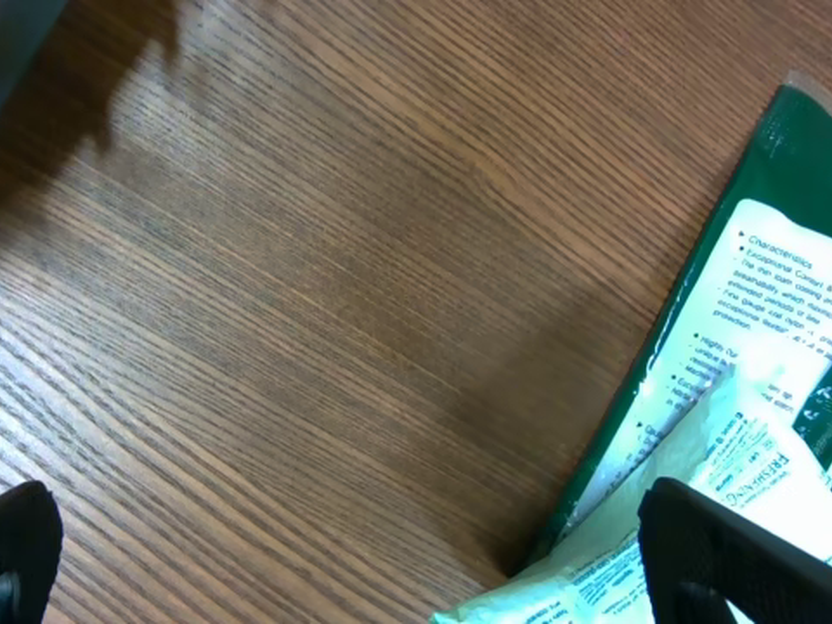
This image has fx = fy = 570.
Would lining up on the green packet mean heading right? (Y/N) Y
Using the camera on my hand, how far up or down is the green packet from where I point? 0.5 cm up.
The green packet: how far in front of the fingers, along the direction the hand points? Roughly 9.2 cm.
